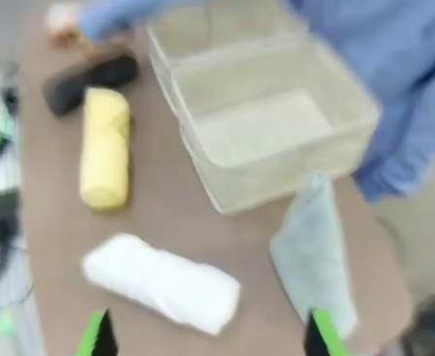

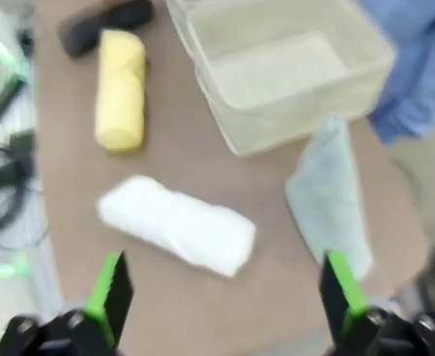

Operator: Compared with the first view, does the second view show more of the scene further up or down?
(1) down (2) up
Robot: (1) down
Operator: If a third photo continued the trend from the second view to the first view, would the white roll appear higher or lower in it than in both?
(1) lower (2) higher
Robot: (1) lower
